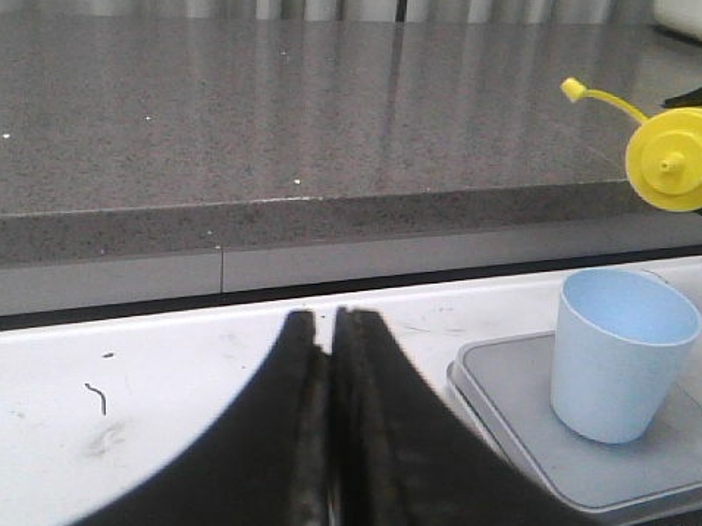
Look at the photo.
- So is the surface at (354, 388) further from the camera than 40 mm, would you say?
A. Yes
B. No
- A. Yes
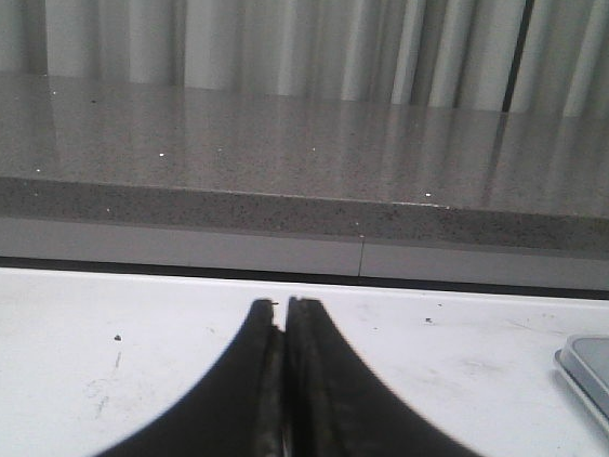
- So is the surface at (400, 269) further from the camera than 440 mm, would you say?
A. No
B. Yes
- B. Yes
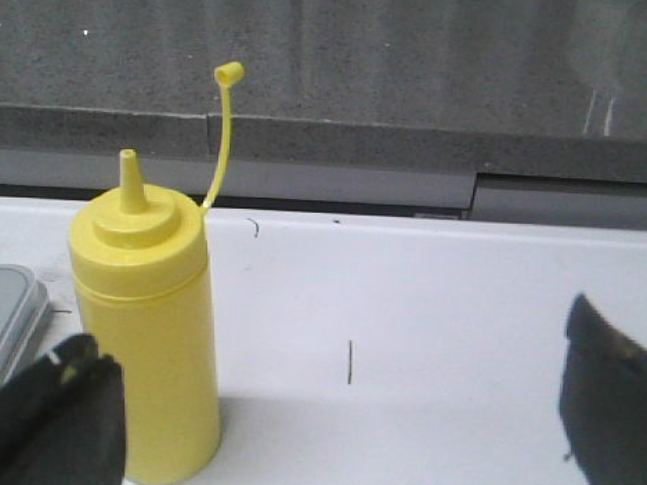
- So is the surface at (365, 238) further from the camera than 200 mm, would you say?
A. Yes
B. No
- A. Yes
